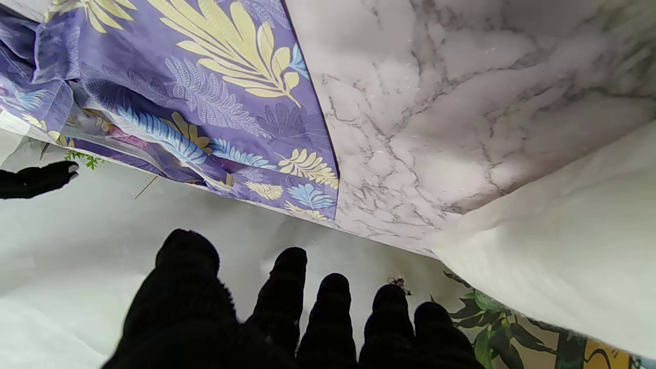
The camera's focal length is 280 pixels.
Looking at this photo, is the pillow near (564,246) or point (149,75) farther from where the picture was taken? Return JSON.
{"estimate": "point (149,75)"}
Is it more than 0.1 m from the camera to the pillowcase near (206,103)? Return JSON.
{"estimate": true}
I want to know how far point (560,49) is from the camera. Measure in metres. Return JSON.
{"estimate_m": 0.114}
